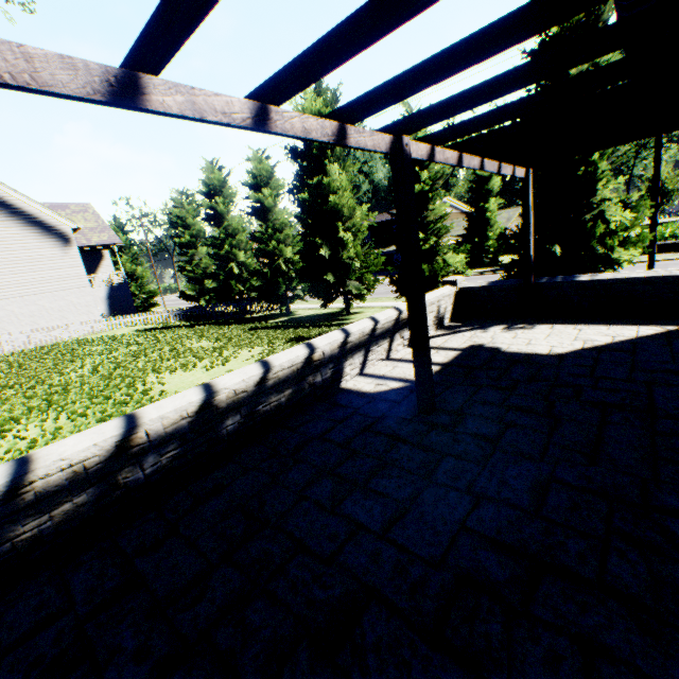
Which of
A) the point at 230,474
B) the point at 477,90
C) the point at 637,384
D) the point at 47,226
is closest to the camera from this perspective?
the point at 477,90

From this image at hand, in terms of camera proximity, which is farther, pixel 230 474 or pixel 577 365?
pixel 577 365

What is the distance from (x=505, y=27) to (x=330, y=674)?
367 cm

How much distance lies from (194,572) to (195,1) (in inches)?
127

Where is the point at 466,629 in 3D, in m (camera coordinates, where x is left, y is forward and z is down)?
(-0.67, 1.81, 1.54)

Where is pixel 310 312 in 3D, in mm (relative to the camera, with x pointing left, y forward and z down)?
(2003, 23312, -1858)

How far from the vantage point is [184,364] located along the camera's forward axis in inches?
370

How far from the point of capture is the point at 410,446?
3.52 m

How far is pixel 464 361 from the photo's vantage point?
5602 millimetres

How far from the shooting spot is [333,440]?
3.85 m

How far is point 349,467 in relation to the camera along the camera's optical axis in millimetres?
3330

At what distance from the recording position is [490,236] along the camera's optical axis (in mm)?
31453

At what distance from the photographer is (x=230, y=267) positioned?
25.8 m

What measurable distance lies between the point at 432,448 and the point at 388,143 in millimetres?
3015

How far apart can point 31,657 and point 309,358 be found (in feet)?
11.7

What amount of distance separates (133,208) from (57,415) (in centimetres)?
7569

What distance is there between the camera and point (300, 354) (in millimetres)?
4719

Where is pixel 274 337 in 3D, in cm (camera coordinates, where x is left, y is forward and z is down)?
(236, 1229, -6)

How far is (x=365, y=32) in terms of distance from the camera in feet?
5.68

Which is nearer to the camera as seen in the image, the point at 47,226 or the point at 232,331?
the point at 232,331

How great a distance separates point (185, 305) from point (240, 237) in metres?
28.4

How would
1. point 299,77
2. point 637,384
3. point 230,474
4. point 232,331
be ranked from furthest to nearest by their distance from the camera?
1. point 232,331
2. point 637,384
3. point 230,474
4. point 299,77

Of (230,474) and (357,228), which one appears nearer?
(230,474)
